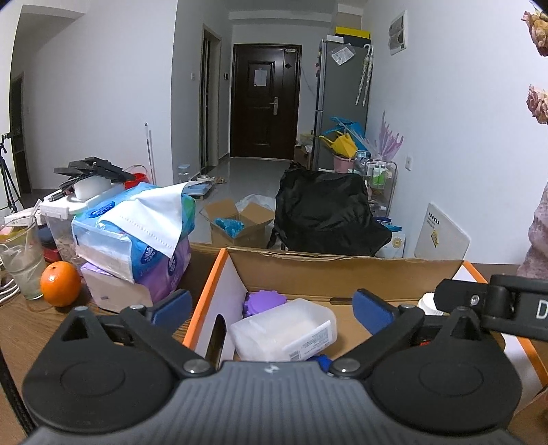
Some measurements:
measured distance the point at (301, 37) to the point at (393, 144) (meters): 3.10
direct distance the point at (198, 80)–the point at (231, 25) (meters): 1.79
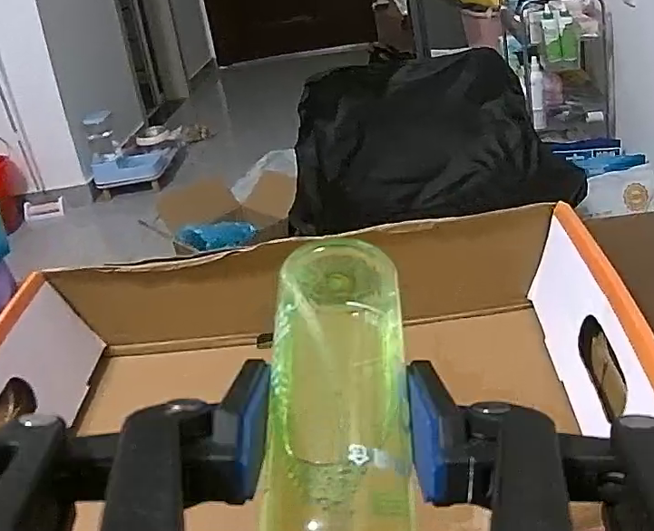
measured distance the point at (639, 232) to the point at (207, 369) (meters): 0.32
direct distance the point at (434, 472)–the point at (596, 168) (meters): 1.61
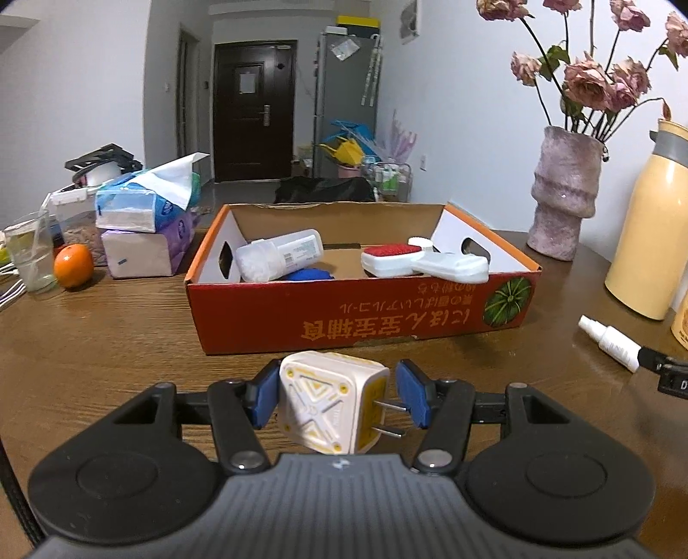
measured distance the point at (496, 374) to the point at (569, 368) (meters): 0.09
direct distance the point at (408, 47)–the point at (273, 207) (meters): 2.11
